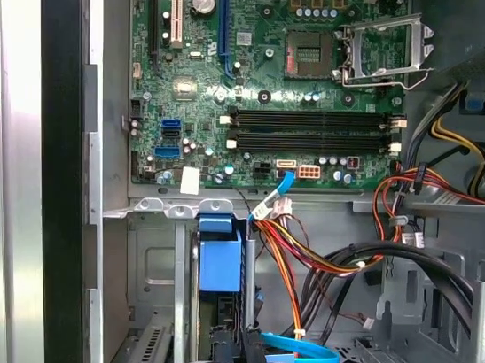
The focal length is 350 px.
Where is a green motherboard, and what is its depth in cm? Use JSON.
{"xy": [239, 99], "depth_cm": 31.4}
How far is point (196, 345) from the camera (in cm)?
19.2
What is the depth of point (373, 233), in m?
0.334
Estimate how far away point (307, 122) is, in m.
0.312
